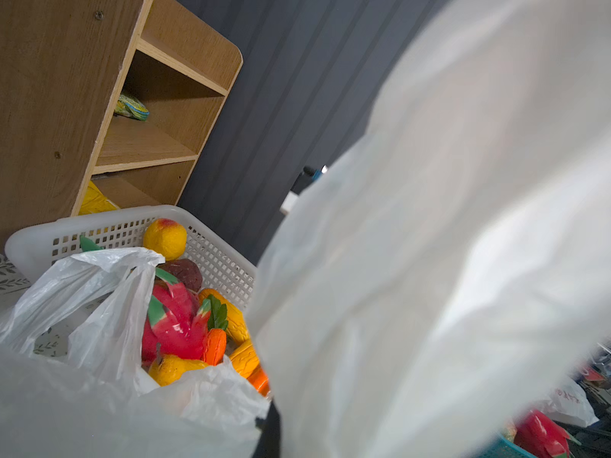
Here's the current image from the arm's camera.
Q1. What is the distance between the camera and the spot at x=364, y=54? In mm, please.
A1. The depth is 565 mm.

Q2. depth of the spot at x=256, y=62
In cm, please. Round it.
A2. 58 cm, roughly.

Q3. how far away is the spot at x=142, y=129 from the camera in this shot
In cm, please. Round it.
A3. I'd say 51 cm.

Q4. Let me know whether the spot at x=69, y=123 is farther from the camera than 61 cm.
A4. no

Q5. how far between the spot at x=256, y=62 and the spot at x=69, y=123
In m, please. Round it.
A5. Straight line: 0.41 m.

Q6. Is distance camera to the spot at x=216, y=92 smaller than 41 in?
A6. yes

